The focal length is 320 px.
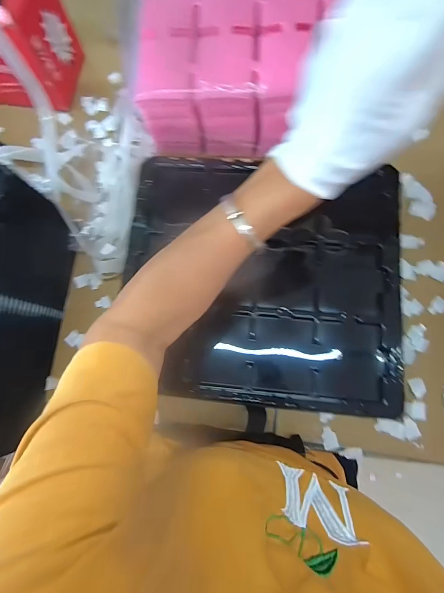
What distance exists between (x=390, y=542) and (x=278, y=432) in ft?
0.622

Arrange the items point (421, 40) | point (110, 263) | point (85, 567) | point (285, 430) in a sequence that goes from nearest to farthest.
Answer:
point (85, 567) < point (421, 40) < point (285, 430) < point (110, 263)

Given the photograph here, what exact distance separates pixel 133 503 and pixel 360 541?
0.579 feet

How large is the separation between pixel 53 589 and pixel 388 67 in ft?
1.012

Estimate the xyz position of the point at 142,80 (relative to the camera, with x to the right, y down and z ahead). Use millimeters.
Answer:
(-102, -276, 409)

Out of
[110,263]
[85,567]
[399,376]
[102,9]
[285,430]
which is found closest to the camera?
[85,567]

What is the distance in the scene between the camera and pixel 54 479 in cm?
17.4

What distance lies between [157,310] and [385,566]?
0.245m

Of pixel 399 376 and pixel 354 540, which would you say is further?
pixel 399 376

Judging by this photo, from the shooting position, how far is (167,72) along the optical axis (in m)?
0.408

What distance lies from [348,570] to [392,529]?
0.215ft

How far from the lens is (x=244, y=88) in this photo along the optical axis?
38.7 centimetres

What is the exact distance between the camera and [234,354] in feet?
1.353

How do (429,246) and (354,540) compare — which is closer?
(354,540)

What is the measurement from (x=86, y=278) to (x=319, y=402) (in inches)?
14.68

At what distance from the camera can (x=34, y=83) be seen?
432 millimetres

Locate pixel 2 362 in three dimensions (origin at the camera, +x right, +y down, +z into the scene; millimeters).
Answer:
(-248, 74, 360)

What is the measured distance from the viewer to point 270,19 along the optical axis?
40.1 centimetres

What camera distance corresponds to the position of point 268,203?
252 mm

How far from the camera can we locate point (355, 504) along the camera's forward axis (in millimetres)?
275

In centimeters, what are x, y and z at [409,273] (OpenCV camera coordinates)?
(25.8, -3.2, 44.0)

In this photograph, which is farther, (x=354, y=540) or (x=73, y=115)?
(x=73, y=115)

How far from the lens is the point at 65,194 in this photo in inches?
18.28
